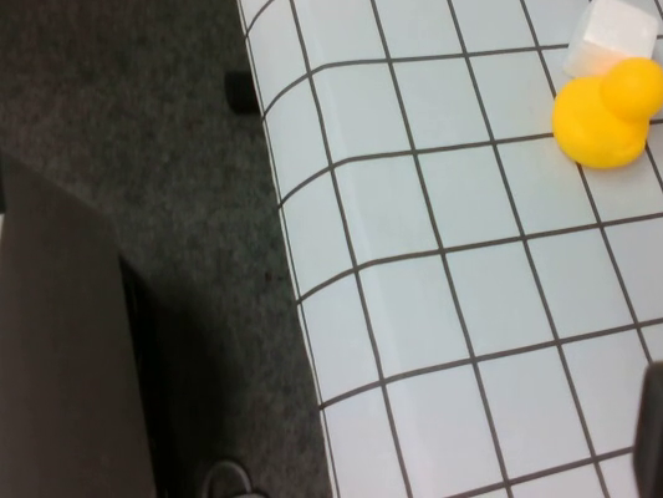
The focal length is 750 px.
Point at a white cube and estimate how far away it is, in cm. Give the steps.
Location: (615, 31)
Opposite edges: (600, 73), (630, 3)
Size in pixels = √((630 - 600)² + (73 - 3)²) = 76 px
Physical size ≈ 3.7 cm
Depth = focal length × physical size / size in pixels = 750 × 3.7 / 76 = 36.5 cm
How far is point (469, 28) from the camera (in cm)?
40.2
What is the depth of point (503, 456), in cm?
32.1
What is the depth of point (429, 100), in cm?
37.9
